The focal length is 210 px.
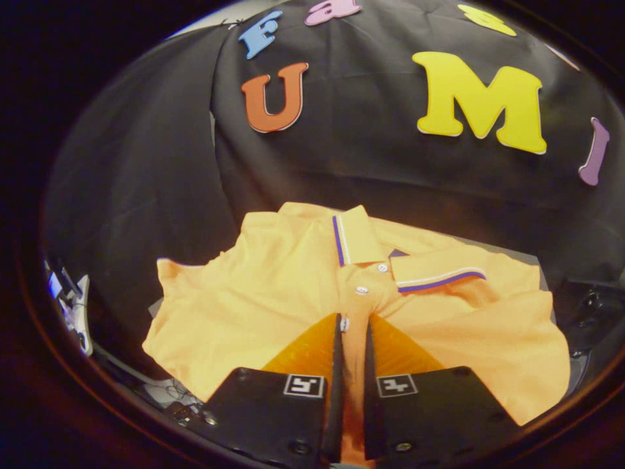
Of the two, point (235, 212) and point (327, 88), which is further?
point (235, 212)

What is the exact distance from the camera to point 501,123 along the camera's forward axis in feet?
0.885

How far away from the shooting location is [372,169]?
55.2 cm

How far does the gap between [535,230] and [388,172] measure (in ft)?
1.662

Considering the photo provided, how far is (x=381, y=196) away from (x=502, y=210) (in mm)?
368

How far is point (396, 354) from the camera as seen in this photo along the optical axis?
3.24 inches

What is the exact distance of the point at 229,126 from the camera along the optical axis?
28.19 inches

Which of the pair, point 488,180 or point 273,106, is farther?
point 273,106

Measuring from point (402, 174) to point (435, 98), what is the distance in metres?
0.267

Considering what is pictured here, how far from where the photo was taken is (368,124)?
1.571 ft

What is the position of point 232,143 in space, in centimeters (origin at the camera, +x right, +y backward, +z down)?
(-35.8, -76.0, -42.9)

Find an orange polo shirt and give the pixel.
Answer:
(259, 299)

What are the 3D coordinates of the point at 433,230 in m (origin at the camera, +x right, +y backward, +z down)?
(0.357, -0.549, -0.016)

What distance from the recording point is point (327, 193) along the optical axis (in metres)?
0.678

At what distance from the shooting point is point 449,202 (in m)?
0.478

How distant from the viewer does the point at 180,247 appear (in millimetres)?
763

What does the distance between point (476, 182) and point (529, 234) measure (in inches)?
10.56
